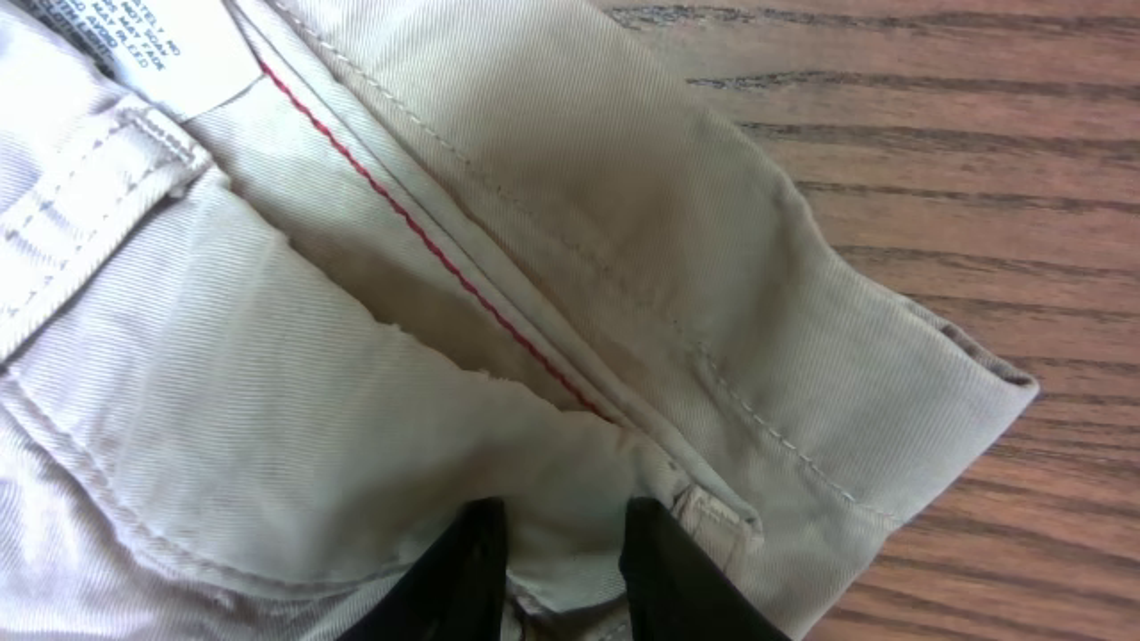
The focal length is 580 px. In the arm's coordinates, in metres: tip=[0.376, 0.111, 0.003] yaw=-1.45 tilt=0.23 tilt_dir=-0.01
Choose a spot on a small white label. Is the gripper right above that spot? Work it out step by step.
Small white label: at (164, 45)
Spot straight below the gripper: (562, 511)
Gap right in the picture ≈ -0.065 m
Gap up in the picture ≈ 0.077 m
Picture right, in the arm's axes = (cos(yaw), sin(yaw)) = (cos(-1.45), sin(-1.45)) = (0.121, -0.993)
Picture up, in the arm's axes = (-sin(yaw), cos(yaw)) = (0.993, 0.121)
Move = gap right × picture right + gap up × picture up = -0.065 × (0.121, -0.993) + 0.077 × (0.993, 0.121) = (0.069, 0.074) m
Goal = tip + move = (0.376, 0.111) + (0.069, 0.074) = (0.445, 0.185) m
Length of the move = √(0.069² + 0.074²) = 0.101 m
Lined up (within 0.02 m)? 0.101 ≥ 0.02, so no
